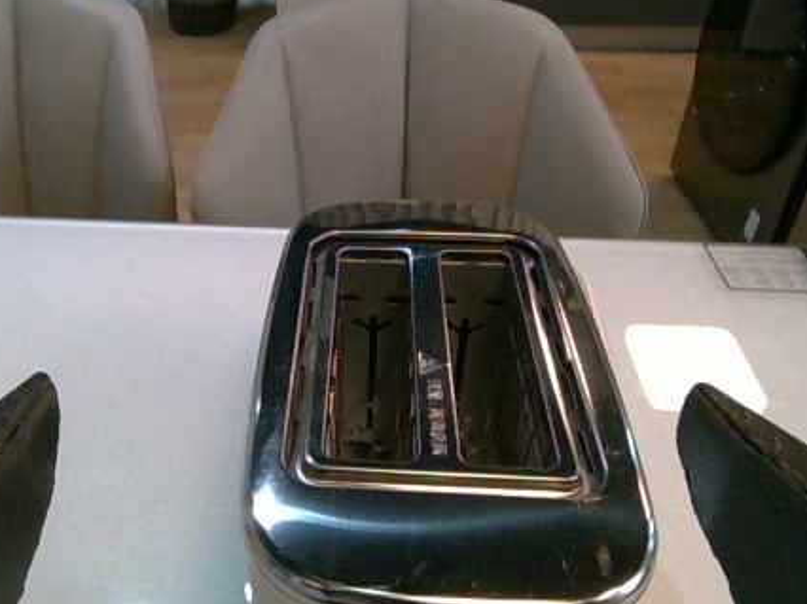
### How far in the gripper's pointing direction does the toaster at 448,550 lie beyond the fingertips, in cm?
9.1 cm

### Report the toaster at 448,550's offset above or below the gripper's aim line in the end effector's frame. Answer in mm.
150 mm down

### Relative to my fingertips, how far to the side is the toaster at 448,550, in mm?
40 mm right

